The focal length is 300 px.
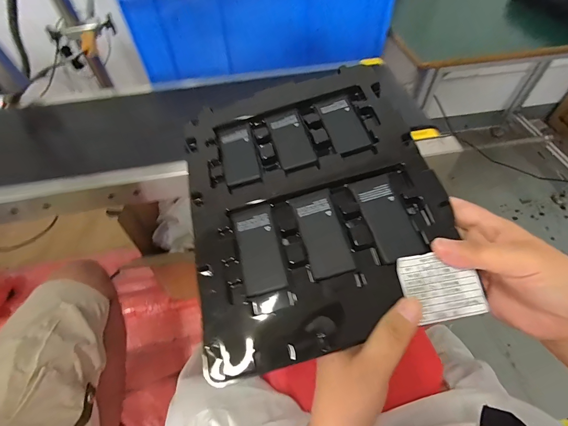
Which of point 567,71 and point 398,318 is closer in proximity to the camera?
point 398,318

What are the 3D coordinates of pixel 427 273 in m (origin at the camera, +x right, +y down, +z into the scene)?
(0.111, 0.047, 0.230)

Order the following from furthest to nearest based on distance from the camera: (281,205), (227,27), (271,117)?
(227,27) > (271,117) > (281,205)

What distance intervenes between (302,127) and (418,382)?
47.5 centimetres

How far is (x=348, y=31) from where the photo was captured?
2.227 ft

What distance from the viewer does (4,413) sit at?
38.6 centimetres

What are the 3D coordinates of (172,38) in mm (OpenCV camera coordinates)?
(-235, -365, 628)

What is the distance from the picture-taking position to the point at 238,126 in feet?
1.063

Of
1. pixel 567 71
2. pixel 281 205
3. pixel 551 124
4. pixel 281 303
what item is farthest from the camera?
pixel 551 124

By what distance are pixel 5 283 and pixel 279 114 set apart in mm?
1243

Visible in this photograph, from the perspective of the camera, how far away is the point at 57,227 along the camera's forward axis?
123.2 centimetres

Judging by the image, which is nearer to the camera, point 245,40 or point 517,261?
point 517,261

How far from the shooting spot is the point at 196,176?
11.47 inches

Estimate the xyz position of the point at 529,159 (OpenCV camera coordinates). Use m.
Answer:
(1.199, -0.262, 1.462)

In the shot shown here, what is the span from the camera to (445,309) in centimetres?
22.3

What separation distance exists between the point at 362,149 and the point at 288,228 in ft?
0.352

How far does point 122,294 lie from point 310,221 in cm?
103.5

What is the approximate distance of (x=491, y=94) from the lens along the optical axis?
57.91 inches

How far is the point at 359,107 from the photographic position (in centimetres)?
30.9

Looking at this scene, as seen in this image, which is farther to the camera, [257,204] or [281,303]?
[257,204]

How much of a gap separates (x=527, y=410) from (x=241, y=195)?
1.761 ft

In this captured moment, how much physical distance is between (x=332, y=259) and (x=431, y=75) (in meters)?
0.653

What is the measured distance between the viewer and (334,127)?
305 millimetres
